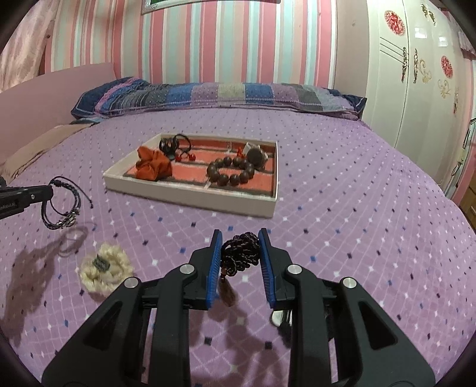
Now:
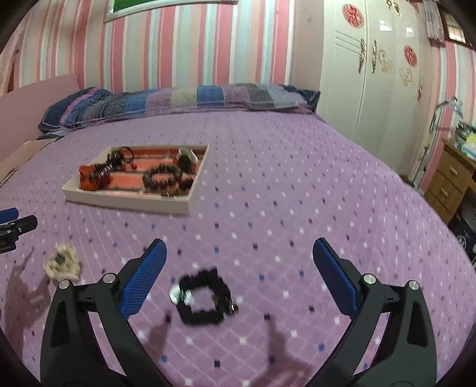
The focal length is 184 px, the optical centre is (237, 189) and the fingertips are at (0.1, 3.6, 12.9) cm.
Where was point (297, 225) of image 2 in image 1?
[377, 233]
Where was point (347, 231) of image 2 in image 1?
[415, 242]
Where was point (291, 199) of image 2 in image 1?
[367, 206]
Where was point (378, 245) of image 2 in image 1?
[438, 257]
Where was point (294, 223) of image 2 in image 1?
[374, 231]
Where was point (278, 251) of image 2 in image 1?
[370, 261]
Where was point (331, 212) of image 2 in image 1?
[400, 222]
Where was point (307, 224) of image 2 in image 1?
[385, 233]
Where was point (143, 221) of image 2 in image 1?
[215, 221]
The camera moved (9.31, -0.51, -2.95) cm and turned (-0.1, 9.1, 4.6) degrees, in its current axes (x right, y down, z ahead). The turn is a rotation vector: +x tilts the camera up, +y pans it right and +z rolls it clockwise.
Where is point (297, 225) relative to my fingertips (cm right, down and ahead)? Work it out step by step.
Match in image 1: (377, 233)
Lens distortion: too large to triangulate
Estimated depth ≈ 28.5 cm
Right of the camera ≈ 9.7 cm
Down from the camera ≈ 5.8 cm
Offset = (right, down, depth) − fingertips = (9.7, 5.8, 28.5) − (0.1, 3.6, 12.9) = (9.6, 2.2, 15.6) cm
Between the fingers? no
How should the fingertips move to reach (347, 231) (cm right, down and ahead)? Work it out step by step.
Match in image 1: (415, 242)
Lens distortion: too large to triangulate
Estimated depth ≈ 26.9 cm
Right of the camera ≈ 18.7 cm
Down from the camera ≈ 7.1 cm
Offset = (right, down, depth) − fingertips = (18.7, 7.1, 26.9) − (0.1, 3.6, 12.9) = (18.6, 3.5, 14.0) cm
Between the fingers? no
